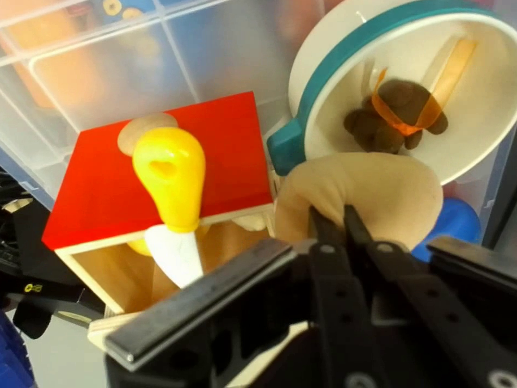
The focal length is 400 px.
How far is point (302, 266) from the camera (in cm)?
12.1
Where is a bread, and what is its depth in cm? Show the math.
Location: (387, 186)
Endpoints: (278, 194), (442, 204)
Apparent size = sqrt((442 - 278)**2 + (204 - 194)**2) = 164 px
Actual size ~ 7.2 cm
Distance from the camera = focal length * actual size / apparent size = 400 * 7.2 / 164 = 17.6 cm
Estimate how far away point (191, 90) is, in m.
0.254
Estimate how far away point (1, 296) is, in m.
0.560
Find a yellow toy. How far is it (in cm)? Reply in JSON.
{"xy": [172, 181], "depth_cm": 15.3}
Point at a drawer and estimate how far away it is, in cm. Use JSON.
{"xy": [229, 159], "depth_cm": 20.8}
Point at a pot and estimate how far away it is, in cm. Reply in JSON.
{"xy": [330, 78], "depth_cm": 19.1}
